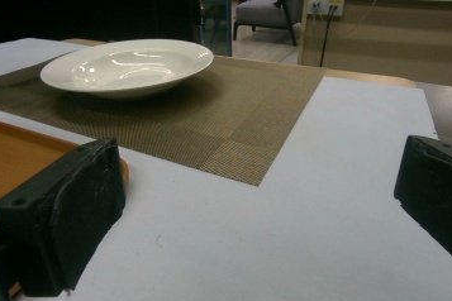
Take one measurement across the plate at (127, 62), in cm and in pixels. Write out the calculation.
Real size ~ 19.8 cm
Edge pixels: (41, 78), (213, 60)
Size in pixels = sqrt((213 - 41)**2 + (78 - 60)**2) = 173 px
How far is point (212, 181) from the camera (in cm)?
21.6
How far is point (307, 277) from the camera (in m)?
0.149
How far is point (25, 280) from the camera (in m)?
0.061
